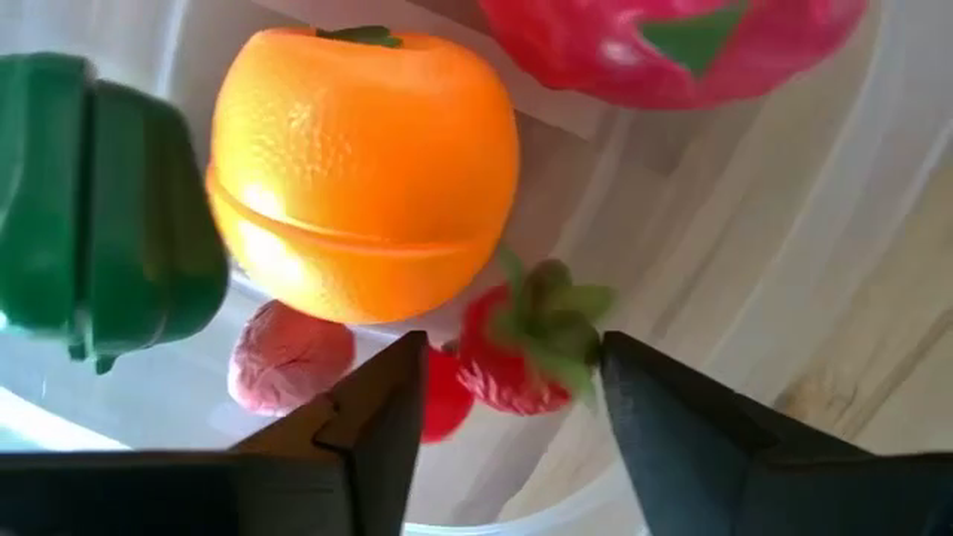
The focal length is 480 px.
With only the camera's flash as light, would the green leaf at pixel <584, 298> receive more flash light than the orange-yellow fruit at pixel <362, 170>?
no

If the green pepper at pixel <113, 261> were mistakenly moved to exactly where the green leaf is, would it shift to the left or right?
right

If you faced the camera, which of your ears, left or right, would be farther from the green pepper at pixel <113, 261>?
left

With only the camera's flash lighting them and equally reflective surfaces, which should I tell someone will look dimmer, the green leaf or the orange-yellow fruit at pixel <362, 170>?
the green leaf

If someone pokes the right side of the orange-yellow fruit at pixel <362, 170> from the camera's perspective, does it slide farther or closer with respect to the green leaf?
farther

